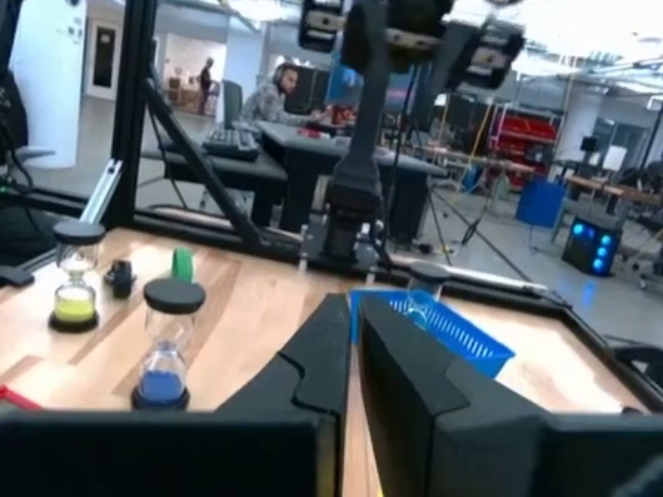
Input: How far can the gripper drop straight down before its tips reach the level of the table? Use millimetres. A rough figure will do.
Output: roughly 222 millimeters
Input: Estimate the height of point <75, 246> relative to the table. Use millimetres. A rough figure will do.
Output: roughly 85 millimeters
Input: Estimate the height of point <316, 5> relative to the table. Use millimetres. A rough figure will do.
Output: roughly 329 millimeters
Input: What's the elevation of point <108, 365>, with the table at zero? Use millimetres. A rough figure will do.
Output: roughly 0 millimeters
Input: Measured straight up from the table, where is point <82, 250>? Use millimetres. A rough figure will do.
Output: roughly 81 millimeters
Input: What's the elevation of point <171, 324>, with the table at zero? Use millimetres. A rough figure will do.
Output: roughly 82 millimeters
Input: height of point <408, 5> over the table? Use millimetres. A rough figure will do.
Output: roughly 343 millimeters
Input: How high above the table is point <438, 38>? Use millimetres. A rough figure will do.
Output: roughly 324 millimeters
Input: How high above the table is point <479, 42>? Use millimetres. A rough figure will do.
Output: roughly 327 millimeters
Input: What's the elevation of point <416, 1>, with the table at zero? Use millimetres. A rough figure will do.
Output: roughly 347 millimeters
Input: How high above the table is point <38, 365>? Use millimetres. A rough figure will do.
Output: roughly 0 millimeters
